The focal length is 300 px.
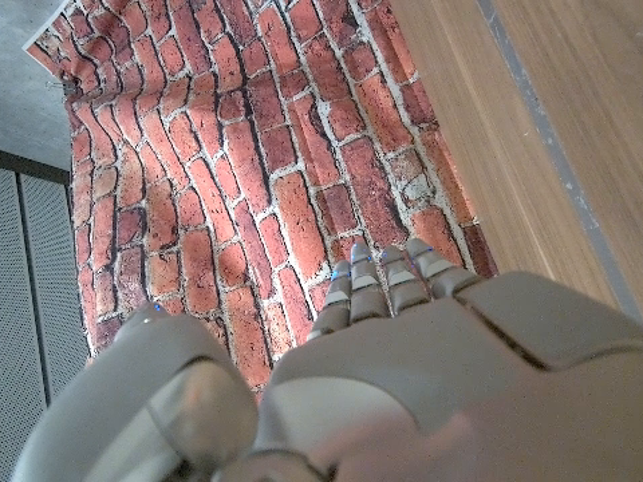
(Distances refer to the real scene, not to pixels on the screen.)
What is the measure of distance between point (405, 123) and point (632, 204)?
40.6cm

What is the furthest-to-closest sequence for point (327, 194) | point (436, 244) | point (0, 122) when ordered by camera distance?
point (0, 122)
point (327, 194)
point (436, 244)

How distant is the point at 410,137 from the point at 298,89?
249 millimetres

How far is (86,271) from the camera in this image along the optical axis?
2.167 feet

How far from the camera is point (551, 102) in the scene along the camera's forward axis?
237mm

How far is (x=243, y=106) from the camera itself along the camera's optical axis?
2.056 ft

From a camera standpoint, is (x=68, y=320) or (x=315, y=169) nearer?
(x=315, y=169)

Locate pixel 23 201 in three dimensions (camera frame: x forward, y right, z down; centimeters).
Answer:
(123.5, -125.4, -15.2)

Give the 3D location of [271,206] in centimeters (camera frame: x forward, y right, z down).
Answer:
(54.7, -9.3, -5.7)

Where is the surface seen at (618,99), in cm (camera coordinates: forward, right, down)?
(18.1, 17.5, -7.6)

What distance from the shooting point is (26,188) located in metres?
1.260

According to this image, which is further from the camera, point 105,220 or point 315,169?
point 105,220

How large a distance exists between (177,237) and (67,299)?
100.5 centimetres

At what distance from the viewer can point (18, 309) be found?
109.8 centimetres

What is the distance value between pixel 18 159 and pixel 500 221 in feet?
5.891

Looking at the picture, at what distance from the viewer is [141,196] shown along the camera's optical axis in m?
0.706

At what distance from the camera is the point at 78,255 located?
690mm

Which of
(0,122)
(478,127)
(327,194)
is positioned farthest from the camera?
(0,122)

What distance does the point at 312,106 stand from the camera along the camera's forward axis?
1.939 feet

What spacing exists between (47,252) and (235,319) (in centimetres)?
119.6

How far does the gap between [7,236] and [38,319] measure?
1.060 ft

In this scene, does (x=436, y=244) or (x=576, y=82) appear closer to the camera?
(x=576, y=82)

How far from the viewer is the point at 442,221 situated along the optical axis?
19.56 inches
